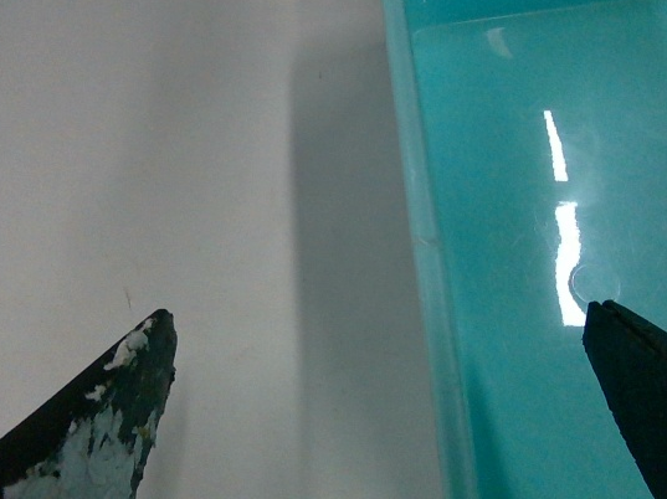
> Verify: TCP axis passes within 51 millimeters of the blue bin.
No
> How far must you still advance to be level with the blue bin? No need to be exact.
Approximately 134 millimeters.
